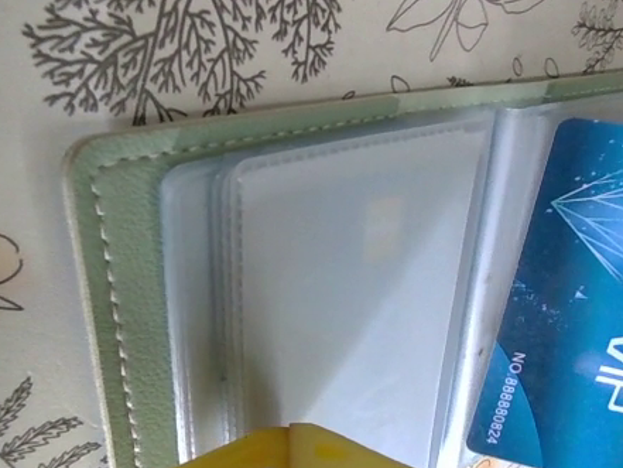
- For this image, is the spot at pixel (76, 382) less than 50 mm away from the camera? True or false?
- False.
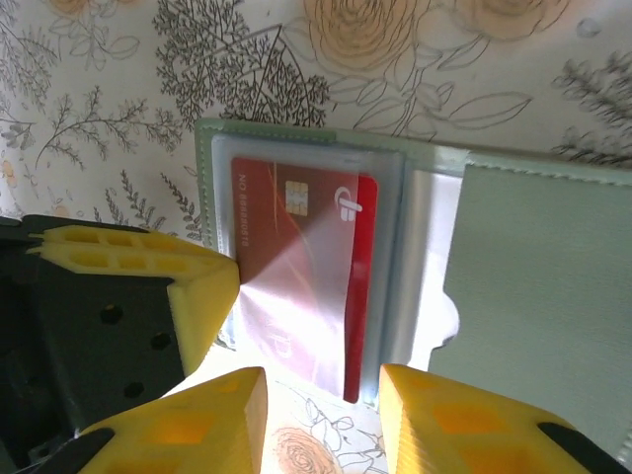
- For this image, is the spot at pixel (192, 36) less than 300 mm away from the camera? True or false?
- True.
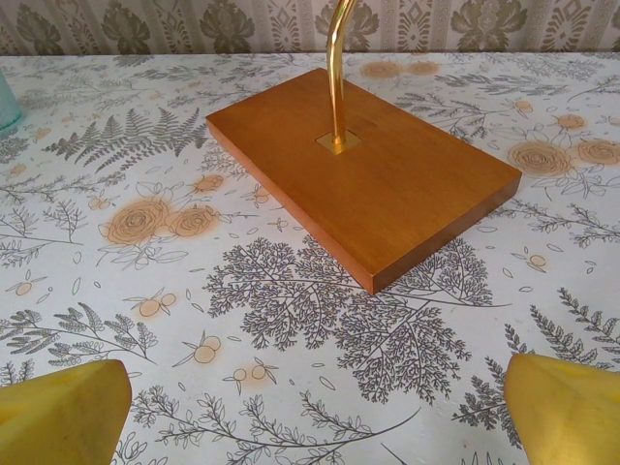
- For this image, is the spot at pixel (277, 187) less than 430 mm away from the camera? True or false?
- True.
